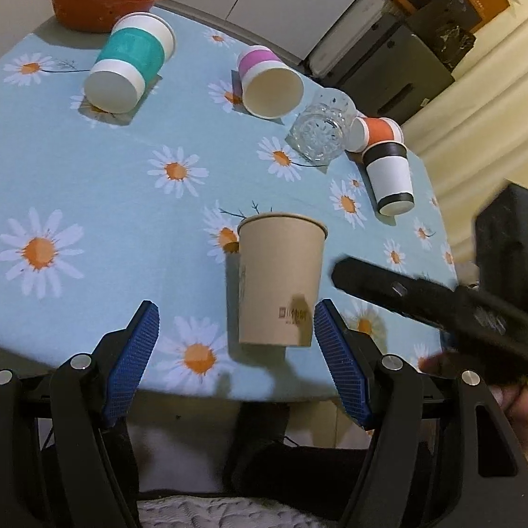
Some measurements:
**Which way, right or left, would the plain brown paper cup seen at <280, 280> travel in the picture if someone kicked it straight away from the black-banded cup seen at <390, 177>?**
Left.

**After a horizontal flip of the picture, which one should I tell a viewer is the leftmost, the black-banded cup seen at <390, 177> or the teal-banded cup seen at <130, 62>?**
The black-banded cup.

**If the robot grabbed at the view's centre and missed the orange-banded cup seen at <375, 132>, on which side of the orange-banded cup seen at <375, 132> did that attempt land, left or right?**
Left.

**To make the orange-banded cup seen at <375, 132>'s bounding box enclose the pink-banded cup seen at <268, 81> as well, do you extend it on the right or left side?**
Left.

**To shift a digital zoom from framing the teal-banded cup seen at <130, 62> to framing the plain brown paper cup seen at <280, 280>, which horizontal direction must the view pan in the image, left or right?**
Right.

